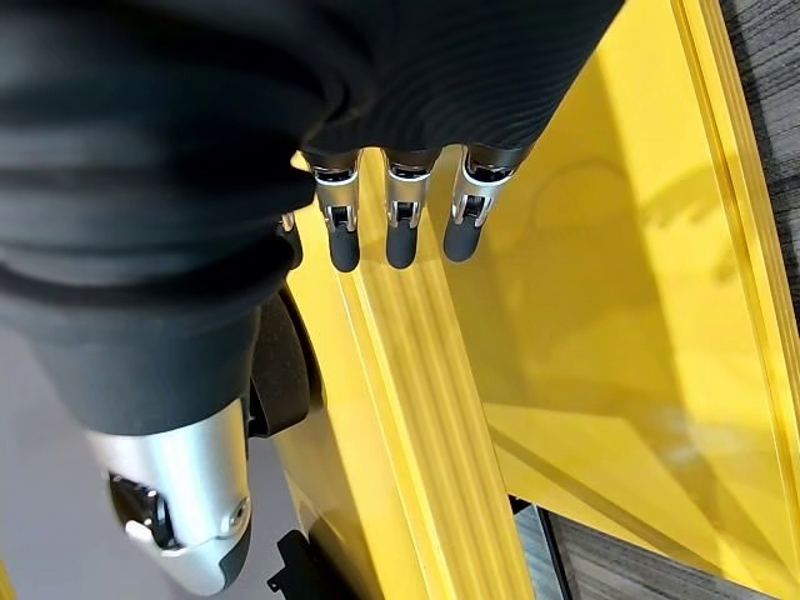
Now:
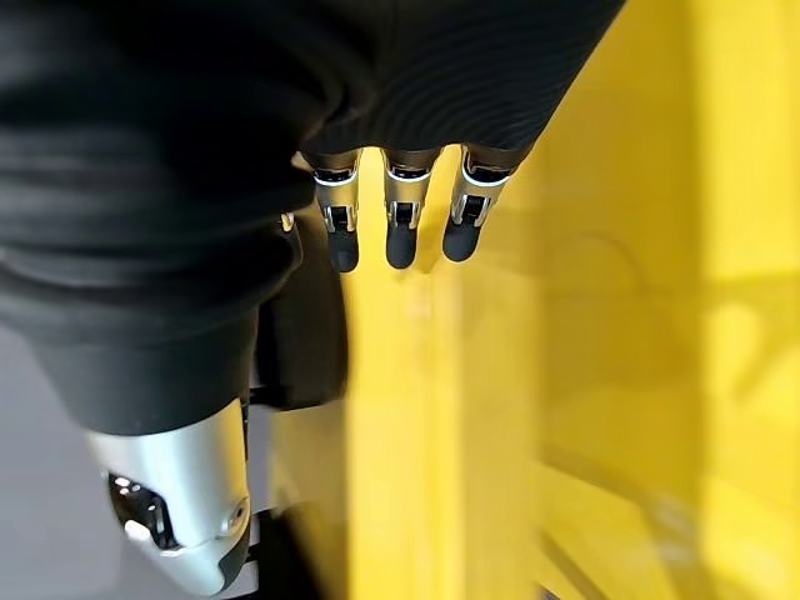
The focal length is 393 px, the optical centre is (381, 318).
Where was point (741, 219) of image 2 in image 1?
[642, 135]
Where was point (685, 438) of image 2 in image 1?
[654, 348]
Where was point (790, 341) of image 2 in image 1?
[715, 234]
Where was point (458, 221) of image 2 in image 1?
on the gripper
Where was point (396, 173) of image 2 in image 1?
on the gripper
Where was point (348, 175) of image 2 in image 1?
on the gripper
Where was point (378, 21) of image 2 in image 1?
on the gripper
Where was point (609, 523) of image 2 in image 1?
[615, 444]
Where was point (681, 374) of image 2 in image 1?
[634, 291]
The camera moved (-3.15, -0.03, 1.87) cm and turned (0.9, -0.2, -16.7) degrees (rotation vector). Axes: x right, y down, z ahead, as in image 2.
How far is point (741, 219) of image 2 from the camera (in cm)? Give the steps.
Match in image 1: (642, 135)
Lens distortion: small
With the camera's turn undone = (642, 135) rotated by (-0.9, 0.2, 16.7) degrees = (683, 224)
Parallax in x = 683 − 741 = -58 px
Pixels from centre = 683 − 381 = 302 px
Depth = (focal length × move right − pixels from centre × move ahead) ÷ parallax = (393 × (-3.15) − 302 × 1.87) ÷ (-58) = (-1237.95 − 564.74) ÷ (-58) = -1802.69 ÷ (-58) = 31.1 cm
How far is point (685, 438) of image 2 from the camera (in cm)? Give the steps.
Match in image 1: (654, 348)
Lens distortion: small
With the camera's turn undone = (654, 348) rotated by (-0.9, 0.2, 16.7) degrees = (636, 432)
Parallax in x = 636 − 685 = -49 px
Pixels from centre = 636 − 381 = 255 px
Depth = (focal length × move right − pixels from centre × move ahead) ÷ parallax = (393 × (-3.15) − 255 × 1.87) ÷ (-49) = (-1237.95 − 476.85) ÷ (-49) = -1714.8 ÷ (-49) = 35.0 cm
